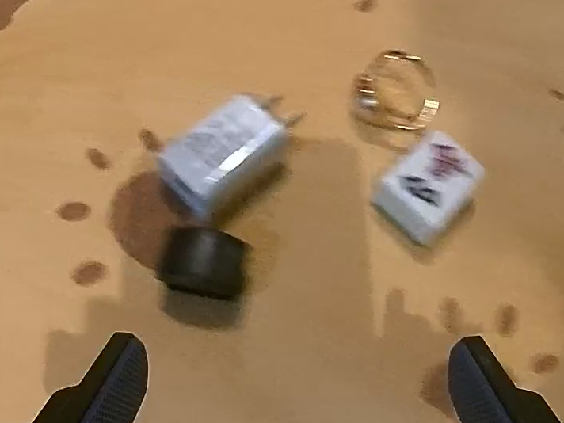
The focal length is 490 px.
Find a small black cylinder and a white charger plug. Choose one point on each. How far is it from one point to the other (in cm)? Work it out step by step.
Small black cylinder: at (205, 266), depth ~ 16.0 cm
White charger plug: at (225, 153), depth ~ 17.7 cm
Difference in the image plane ~ 4.0 cm
Depth difference = 17.7 - 16.0 = 1.7 cm
Distance = sqrt(difference in the image plane**2 + depth difference**2) = sqrt(4.0**2 + 1.7**2) = 4.3 cm
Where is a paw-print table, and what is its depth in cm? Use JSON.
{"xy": [295, 6], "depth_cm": 24.5}
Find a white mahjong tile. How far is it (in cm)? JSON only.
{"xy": [427, 184], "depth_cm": 18.3}
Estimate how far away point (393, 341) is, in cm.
17.4
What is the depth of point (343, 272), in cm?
18.4
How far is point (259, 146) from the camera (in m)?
0.18
